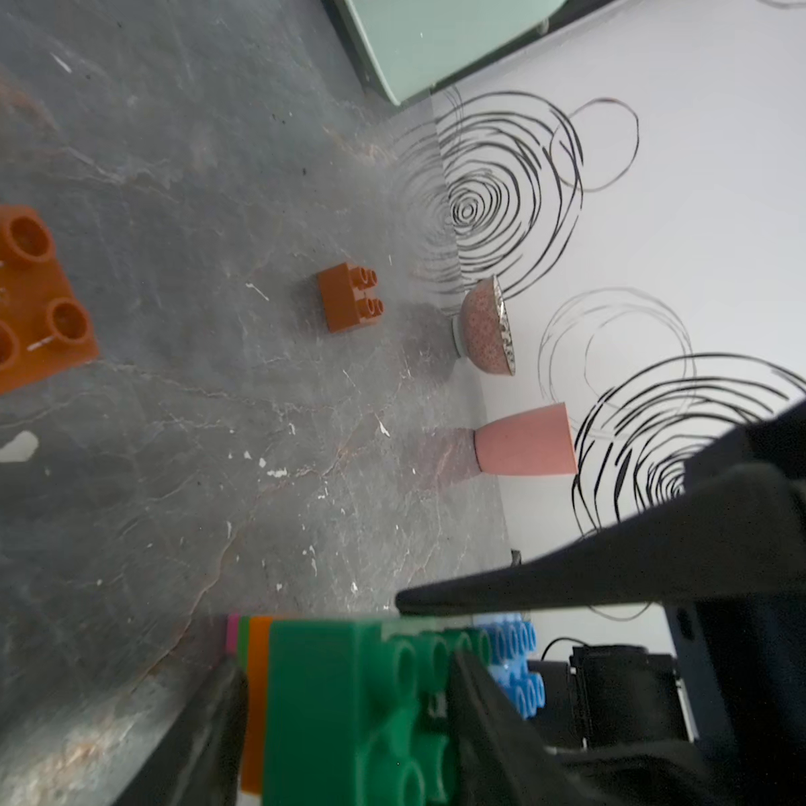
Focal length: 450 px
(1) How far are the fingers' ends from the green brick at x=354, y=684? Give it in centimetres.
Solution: 2.5 cm
